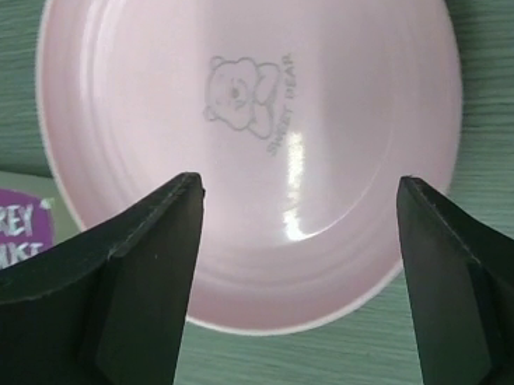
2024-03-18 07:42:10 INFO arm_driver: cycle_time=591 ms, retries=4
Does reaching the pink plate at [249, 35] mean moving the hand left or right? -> Measured against the claw, the pink plate at [249, 35] lies left.
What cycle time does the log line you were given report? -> 591 ms
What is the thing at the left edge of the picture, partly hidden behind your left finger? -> It is a partly visible purple and grey item with pale lettering on it.
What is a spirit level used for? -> A spirit level is used to check whether a surface is perfectly horizontal or vertical.
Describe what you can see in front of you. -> A round, pale pink plate with a raised rim fills most of the view, with a bear drawing and some lettering on it. It rests on a greenish-grey surface, and part of a purple item with lettering shows at the left. My two dark gripper fingers reach in from the lower corners.
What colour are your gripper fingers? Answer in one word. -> Black
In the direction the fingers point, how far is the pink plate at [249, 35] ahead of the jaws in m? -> Ignoring sideways offset, the pink plate at [249, 35] is ahead of the fingertips along the tool axis by 0.097 m.
